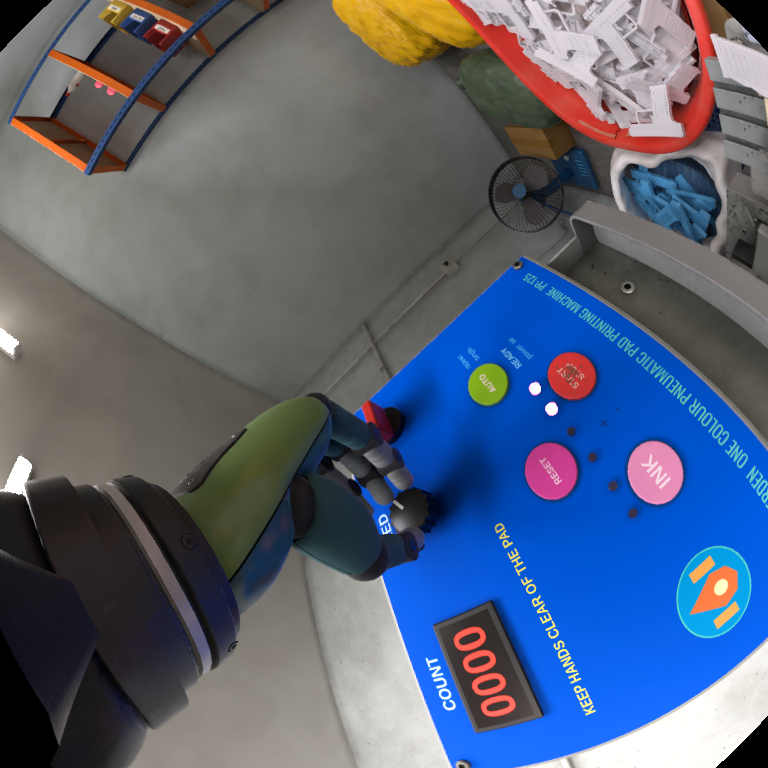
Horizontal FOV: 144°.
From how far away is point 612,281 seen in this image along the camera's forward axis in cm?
19.5

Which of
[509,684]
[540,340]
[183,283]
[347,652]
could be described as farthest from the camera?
[183,283]

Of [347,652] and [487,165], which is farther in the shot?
[487,165]

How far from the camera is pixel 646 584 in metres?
0.085

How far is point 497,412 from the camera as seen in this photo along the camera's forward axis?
0.644 ft

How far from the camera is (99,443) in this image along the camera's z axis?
3.325ft

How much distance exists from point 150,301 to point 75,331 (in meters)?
0.595

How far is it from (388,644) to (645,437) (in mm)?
1367

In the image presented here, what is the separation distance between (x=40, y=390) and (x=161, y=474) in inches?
32.46

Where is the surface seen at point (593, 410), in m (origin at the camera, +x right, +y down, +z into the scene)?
(0.122, 0.015, 0.149)

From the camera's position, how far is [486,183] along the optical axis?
5.855 feet

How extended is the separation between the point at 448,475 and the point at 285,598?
159.3 centimetres

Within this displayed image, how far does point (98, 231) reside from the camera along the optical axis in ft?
3.920

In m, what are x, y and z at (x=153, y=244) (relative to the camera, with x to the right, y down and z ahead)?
(-1.479, -0.895, 1.426)

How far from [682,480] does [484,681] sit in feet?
0.492

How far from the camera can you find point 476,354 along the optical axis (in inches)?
9.13

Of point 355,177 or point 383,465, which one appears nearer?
point 383,465

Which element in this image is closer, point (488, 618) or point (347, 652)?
point (488, 618)

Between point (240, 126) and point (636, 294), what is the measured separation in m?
2.016

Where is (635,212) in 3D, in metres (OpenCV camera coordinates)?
(0.742, -0.506, 0.582)

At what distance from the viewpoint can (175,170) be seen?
1203mm

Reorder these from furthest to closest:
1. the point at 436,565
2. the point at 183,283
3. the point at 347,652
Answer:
1. the point at 183,283
2. the point at 347,652
3. the point at 436,565

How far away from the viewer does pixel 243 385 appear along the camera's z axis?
2286mm
